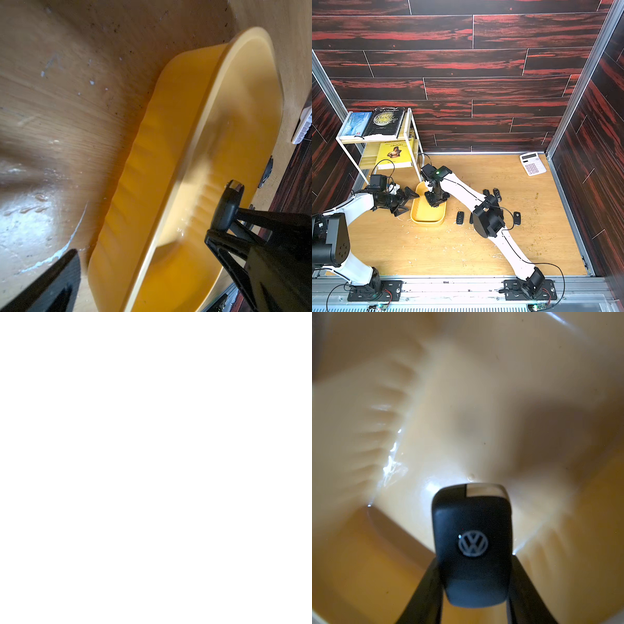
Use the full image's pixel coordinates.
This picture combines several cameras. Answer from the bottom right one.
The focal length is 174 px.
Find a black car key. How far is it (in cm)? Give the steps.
Location: (472, 550)
Edge pixels: (469, 483), (479, 607)
Apparent size = sqrt((479 - 469)**2 + (607 - 483)**2) = 124 px
Real size ~ 5.1 cm
Depth = focal length * real size / apparent size = 174 * 5.1 / 124 = 7.2 cm
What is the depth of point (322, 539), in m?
0.125
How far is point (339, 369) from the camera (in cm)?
8.0
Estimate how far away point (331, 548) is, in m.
0.131
